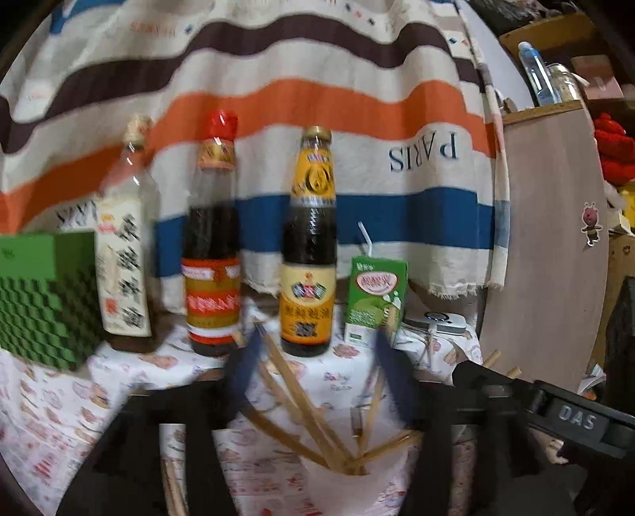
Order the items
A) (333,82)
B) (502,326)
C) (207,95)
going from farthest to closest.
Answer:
(502,326)
(333,82)
(207,95)

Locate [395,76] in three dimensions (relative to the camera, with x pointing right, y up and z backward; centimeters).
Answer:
(11.7, 28.0, -26.8)

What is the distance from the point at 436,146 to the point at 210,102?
26.5cm

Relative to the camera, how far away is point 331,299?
25.2cm

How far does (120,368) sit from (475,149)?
505 millimetres

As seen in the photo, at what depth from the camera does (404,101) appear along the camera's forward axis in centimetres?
27.0

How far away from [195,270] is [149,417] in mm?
173

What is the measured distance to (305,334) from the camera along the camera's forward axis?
0.245m

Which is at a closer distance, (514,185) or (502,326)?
(514,185)

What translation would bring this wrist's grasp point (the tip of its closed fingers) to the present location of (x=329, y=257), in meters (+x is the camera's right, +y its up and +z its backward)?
(0.014, 0.043, -0.115)

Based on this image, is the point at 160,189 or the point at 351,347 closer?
the point at 160,189

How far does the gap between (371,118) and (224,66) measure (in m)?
0.207

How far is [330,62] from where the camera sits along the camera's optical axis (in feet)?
0.750

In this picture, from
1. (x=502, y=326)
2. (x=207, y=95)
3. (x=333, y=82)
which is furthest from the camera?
(x=502, y=326)

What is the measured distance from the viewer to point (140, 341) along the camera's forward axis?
20.0 cm

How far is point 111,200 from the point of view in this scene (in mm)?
171

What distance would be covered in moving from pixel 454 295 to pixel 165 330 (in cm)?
34.8

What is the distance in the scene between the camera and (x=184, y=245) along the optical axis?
0.722ft

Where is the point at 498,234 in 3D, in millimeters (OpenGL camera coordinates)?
(254, 42, -269)

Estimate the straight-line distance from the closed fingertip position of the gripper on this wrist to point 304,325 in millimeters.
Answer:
117

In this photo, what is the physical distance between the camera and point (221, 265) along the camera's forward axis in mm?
222

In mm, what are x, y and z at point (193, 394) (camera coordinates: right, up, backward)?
(-46, -48, -74)

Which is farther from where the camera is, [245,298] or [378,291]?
[245,298]

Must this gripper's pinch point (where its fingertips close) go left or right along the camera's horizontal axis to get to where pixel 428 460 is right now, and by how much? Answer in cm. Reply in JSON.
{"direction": "right", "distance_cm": 3.0}

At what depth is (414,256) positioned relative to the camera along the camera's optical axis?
0.952 ft

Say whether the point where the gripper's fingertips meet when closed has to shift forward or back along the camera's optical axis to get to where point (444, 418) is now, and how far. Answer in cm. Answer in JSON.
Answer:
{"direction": "back", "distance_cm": 7.2}

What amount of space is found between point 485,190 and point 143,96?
19.87 inches
